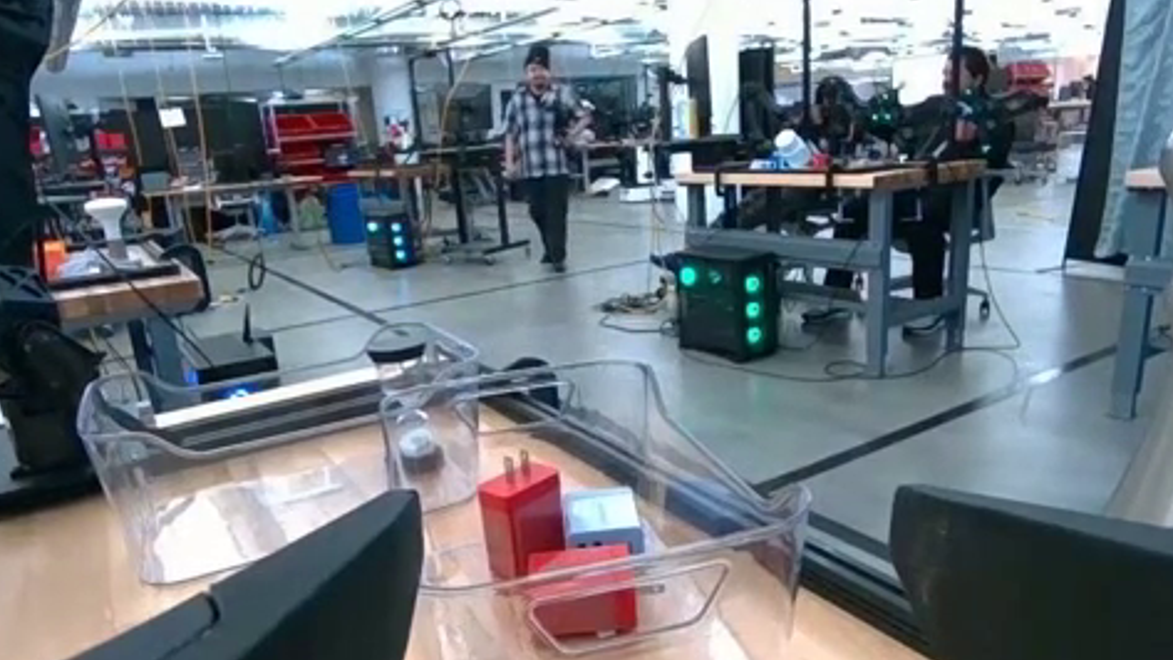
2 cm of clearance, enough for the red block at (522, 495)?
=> No
